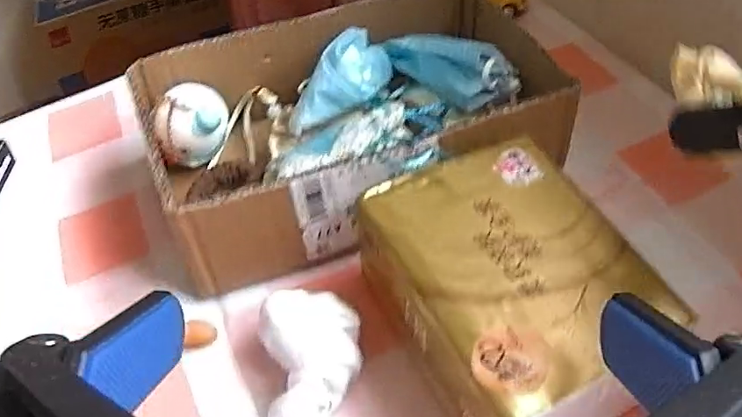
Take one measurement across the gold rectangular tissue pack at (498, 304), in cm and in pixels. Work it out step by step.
True span ≈ 9.9 cm
Edges: (420, 352), (618, 232)
Span in the image = √((618 − 420)² + (352 − 232)²) = 232 px
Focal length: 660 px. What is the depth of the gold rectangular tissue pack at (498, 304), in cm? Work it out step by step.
Depth = focal length × true span / span in the image = 660 × 9.9 / 232 = 28.2 cm
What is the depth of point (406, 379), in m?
0.287
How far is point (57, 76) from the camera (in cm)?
100.4
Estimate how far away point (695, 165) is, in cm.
38.3
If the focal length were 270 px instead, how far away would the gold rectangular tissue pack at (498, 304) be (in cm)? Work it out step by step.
Depth = focal length × true span / span in the image = 270 × 9.9 / 232 = 11.5 cm
